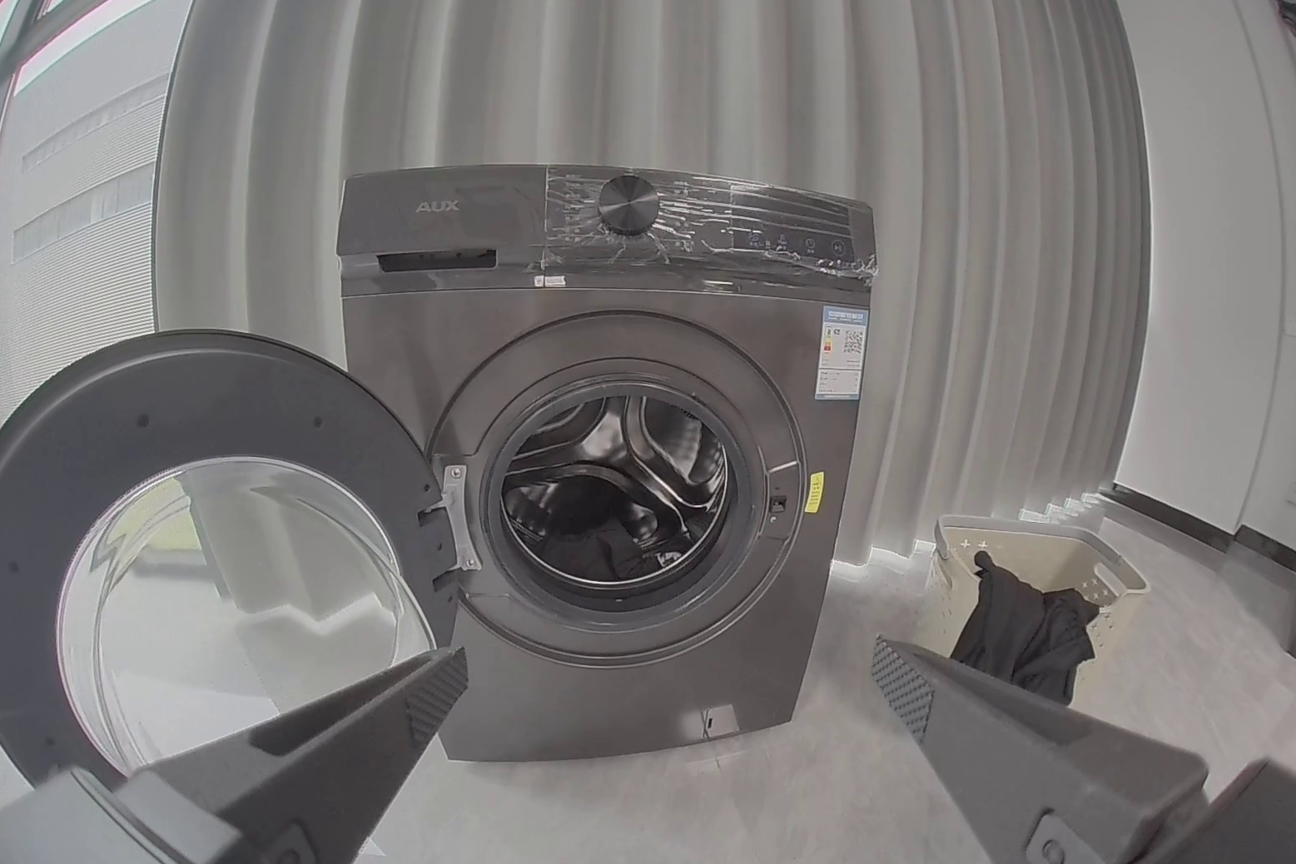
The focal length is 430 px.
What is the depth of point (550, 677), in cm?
53.6
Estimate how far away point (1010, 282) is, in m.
1.073
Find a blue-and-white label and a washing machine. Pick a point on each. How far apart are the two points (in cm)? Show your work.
Blue-and-white label: at (841, 360), depth ≈ 48.8 cm
Washing machine: at (624, 364), depth ≈ 44.9 cm
Gap across the image ≈ 25.2 cm
Depth gap = 48.8 − 44.9 = 3.9 cm
Straight-line distance = √(gap across the image² + depth gap²) = √(25.2² + 3.9²) = 25.5 cm
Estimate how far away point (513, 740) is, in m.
0.561
